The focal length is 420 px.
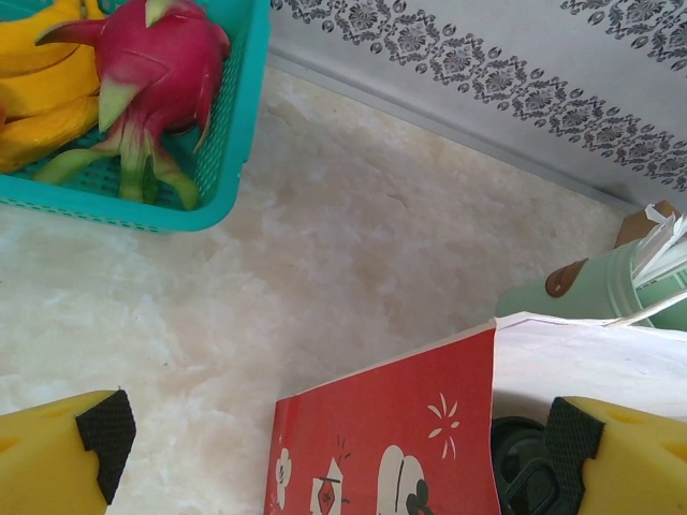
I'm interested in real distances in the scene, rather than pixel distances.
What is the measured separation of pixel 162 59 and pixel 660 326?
48.6 cm

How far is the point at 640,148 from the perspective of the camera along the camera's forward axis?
563 mm

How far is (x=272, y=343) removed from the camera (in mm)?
368

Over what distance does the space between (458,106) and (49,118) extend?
17.63 inches

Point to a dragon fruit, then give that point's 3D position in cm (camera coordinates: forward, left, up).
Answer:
(156, 64), at (31.0, 13.4, 14.6)

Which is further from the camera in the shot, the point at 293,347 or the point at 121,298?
the point at 293,347

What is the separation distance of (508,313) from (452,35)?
30.7cm

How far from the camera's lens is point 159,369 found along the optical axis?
329 millimetres

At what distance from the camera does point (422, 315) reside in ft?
1.42

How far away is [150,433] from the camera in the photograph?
0.31m

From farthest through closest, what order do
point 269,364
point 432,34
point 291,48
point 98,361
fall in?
point 291,48
point 432,34
point 269,364
point 98,361

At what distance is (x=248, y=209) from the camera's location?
40.3 centimetres

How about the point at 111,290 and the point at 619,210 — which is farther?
the point at 619,210

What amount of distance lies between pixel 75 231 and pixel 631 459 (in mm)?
381

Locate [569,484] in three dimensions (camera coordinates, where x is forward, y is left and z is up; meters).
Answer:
(0.087, -0.049, -0.047)

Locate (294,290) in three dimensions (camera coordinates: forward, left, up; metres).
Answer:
(0.393, 0.039, -0.027)

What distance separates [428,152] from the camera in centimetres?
51.5

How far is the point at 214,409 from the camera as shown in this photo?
0.33 m
